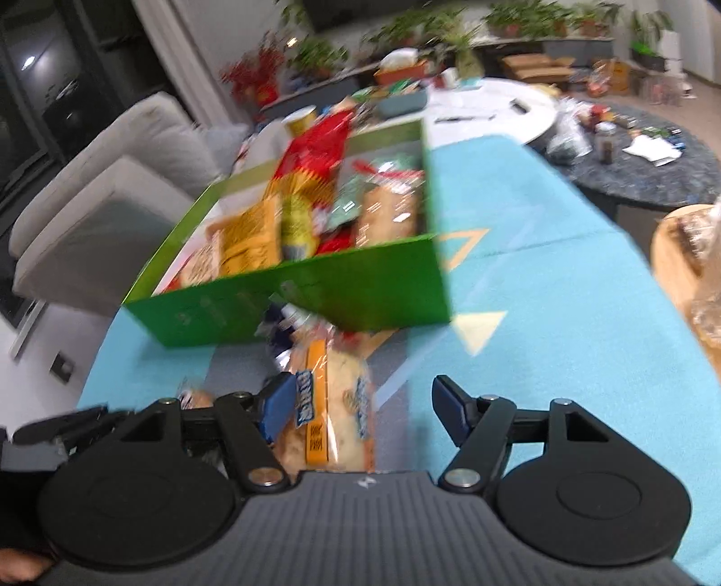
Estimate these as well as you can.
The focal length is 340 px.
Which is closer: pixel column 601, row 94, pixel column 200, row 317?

pixel column 200, row 317

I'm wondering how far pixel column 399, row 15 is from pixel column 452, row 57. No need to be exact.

about 1328 millimetres

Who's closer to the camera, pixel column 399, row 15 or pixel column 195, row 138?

pixel column 195, row 138

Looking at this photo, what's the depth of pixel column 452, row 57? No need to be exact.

about 893 millimetres

